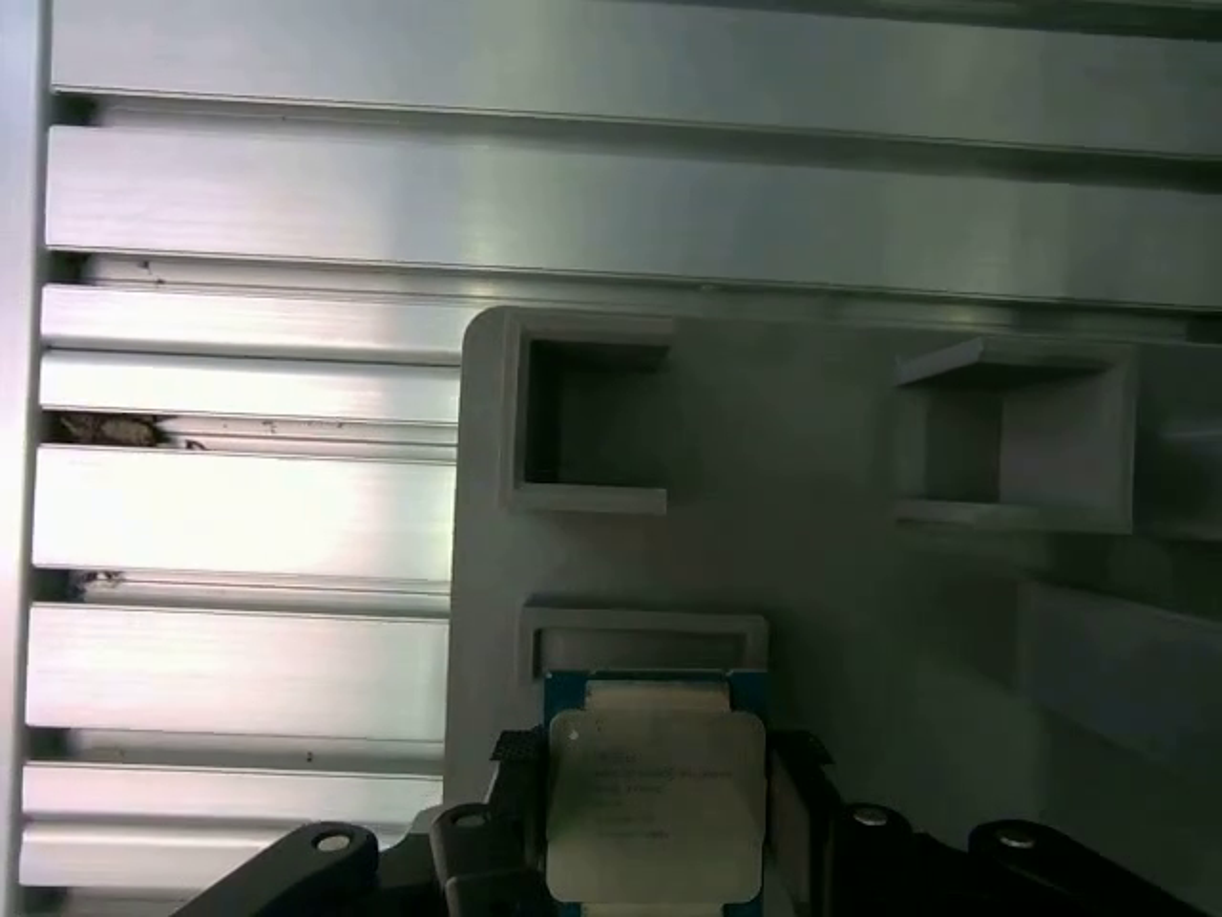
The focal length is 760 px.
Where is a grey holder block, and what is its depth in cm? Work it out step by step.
Pixel: (1016, 430)
Endpoints: (899, 432), (1133, 437)
Apparent span = √((1133 - 899)² + (437 - 432)²) = 234 px
Real span ≈ 5.0 cm
Depth = focal length · real span / apparent span = 760 · 5.0 / 234 = 16.2 cm
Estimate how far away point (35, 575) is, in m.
0.187
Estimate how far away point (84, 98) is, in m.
0.188
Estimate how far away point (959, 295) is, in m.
0.194
